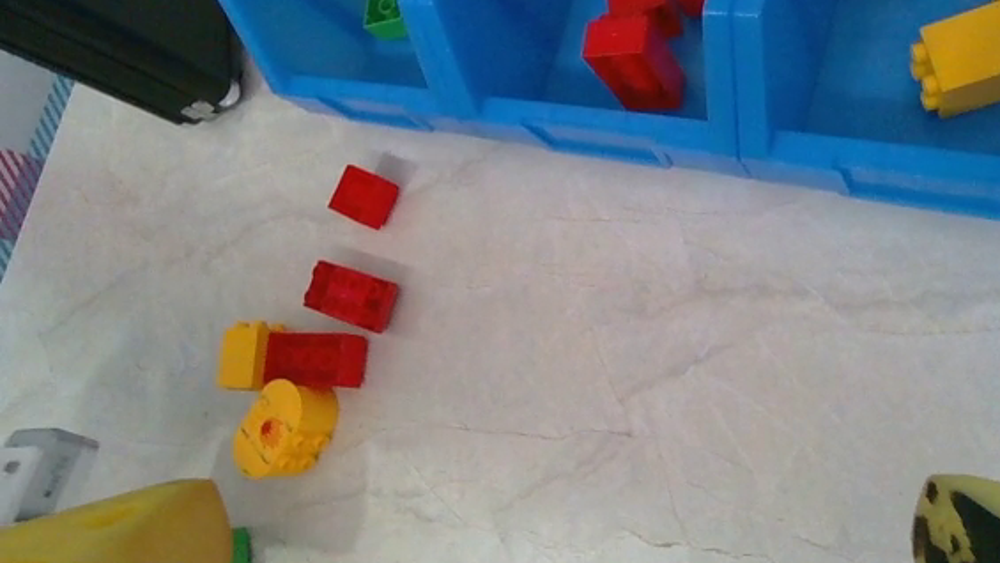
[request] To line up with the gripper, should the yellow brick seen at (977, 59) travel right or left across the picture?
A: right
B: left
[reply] B
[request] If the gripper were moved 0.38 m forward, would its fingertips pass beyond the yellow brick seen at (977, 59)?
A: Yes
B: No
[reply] A
